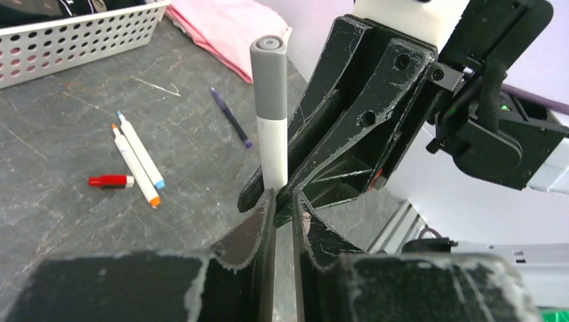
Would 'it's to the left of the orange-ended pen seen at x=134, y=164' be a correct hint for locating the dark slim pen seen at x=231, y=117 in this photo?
no
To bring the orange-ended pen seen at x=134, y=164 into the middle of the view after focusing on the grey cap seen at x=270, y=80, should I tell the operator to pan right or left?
left
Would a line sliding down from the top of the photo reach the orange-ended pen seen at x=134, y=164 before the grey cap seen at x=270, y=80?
no
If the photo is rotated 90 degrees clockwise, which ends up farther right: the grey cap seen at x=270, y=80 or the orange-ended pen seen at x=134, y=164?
the grey cap
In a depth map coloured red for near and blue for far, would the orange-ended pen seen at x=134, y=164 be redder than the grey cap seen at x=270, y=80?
no
